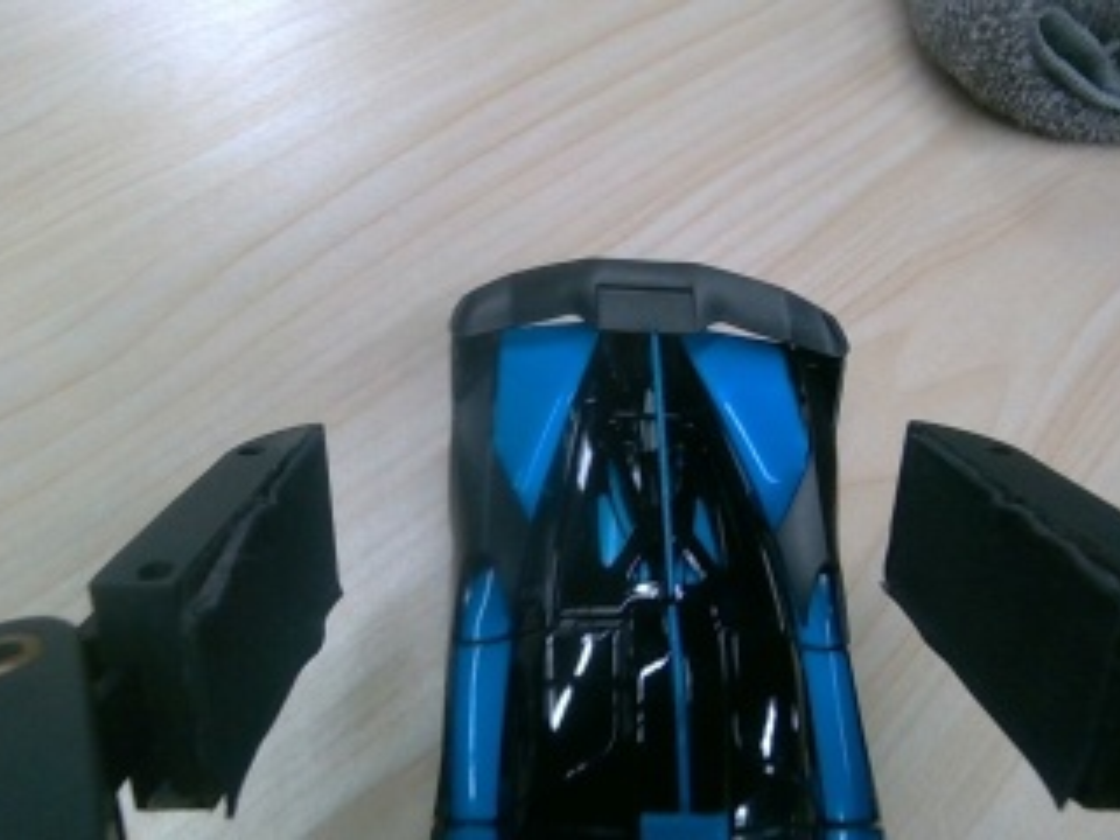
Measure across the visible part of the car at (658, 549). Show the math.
True span ~ 5.4 cm
Opposite edges: (456, 549), (834, 549)
Span in the image = 834 - 456 = 378 px
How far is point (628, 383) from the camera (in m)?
0.117
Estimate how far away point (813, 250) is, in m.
0.184
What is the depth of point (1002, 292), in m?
0.183
